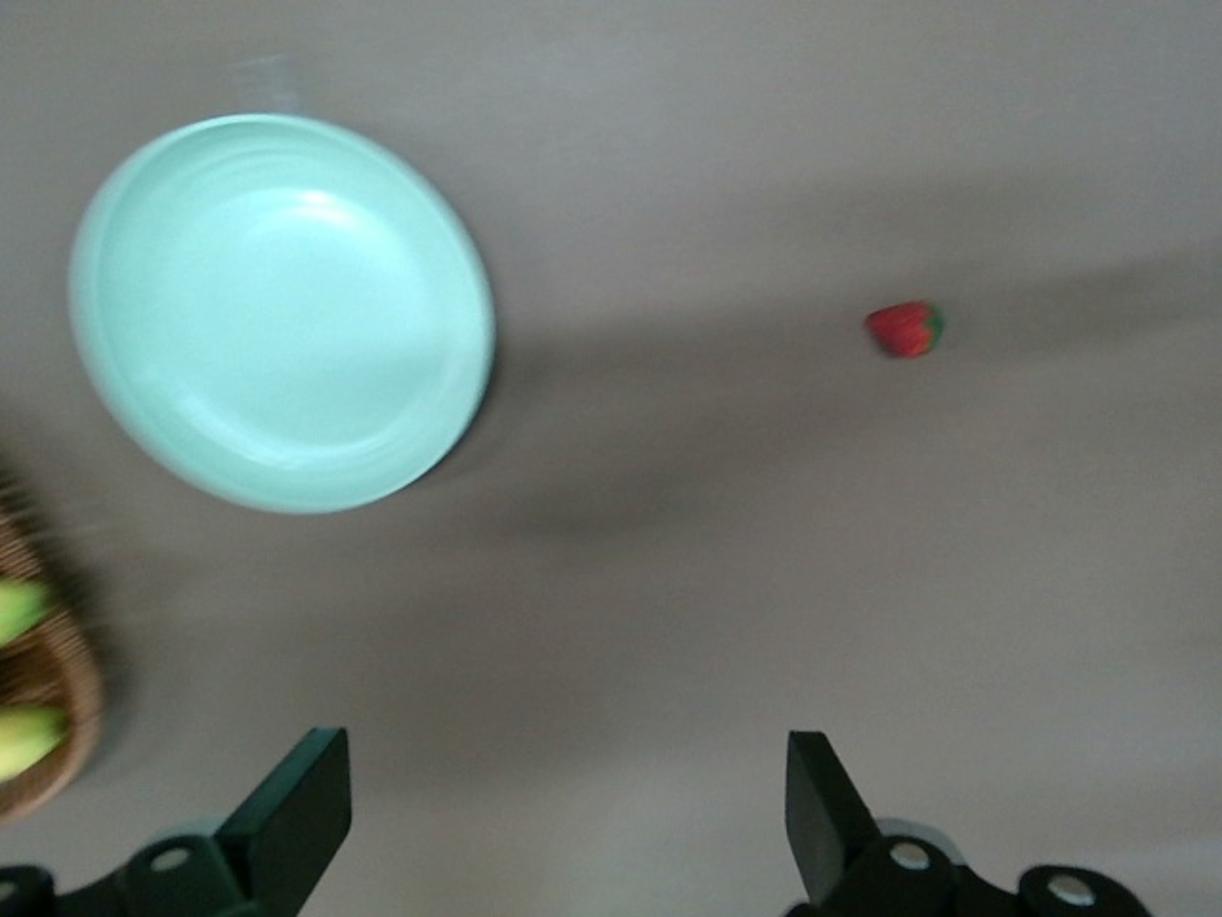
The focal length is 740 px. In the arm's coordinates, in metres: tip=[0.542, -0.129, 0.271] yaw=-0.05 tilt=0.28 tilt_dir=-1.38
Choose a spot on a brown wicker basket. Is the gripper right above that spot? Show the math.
Brown wicker basket: at (48, 667)
Spot straight below the gripper: (564, 408)
Offset right in the picture ≈ -0.314 m
Offset up in the picture ≈ -0.145 m
Picture right, in the arm's axes = (cos(yaw), sin(yaw)) = (cos(-0.05), sin(-0.05)) = (0.999, -0.050)
Picture up, in the arm's axes = (-sin(yaw), cos(yaw)) = (0.050, 0.999)
Move = offset right × picture right + offset up × picture up = -0.314 × (0.999, -0.050) + (-0.145) × (0.050, 0.999) = (-0.321, -0.129) m
New position = tip + move = (0.542, -0.129) + (-0.321, -0.129) = (0.221, -0.258) m
Distance to move = √((-0.321)² + (-0.129)²) = 0.346 m
Lined up (within 0.02 m)? 0.346 ≥ 0.02, so no
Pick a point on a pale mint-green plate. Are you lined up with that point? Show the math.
Pale mint-green plate: at (281, 306)
Spot straight below the gripper: (564, 408)
Offset right in the picture ≈ -0.146 m
Offset up in the picture ≈ 0.062 m
Picture right, in the arm's axes = (cos(yaw), sin(yaw)) = (cos(-0.05), sin(-0.05)) = (0.999, -0.050)
Picture up, in the arm's axes = (-sin(yaw), cos(yaw)) = (0.050, 0.999)
Move = offset right × picture right + offset up × picture up = -0.146 × (0.999, -0.050) + 0.062 × (0.050, 0.999) = (-0.143, 0.069) m
New position = tip + move = (0.542, -0.129) + (-0.143, 0.069) = (0.399, -0.060) m
Distance to move = √((-0.143)² + 0.069²) = 0.159 m
Lined up (within 0.02 m)? 0.159 ≥ 0.02, so no
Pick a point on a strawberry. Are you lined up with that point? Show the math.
Strawberry: at (905, 329)
Spot straight below the gripper: (564, 408)
Offset right in the picture ≈ 0.185 m
Offset up in the picture ≈ 0.043 m
Picture right, in the arm's axes = (cos(yaw), sin(yaw)) = (cos(-0.05), sin(-0.05)) = (0.999, -0.050)
Picture up, in the arm's axes = (-sin(yaw), cos(yaw)) = (0.050, 0.999)
Move = offset right × picture right + offset up × picture up = 0.185 × (0.999, -0.050) + 0.043 × (0.050, 0.999) = (0.187, 0.034) m
New position = tip + move = (0.542, -0.129) + (0.187, 0.034) = (0.729, -0.095) m
Distance to move = √(0.187² + 0.034²) = 0.190 m
Lined up (within 0.02 m)? 0.190 ≥ 0.02, so no
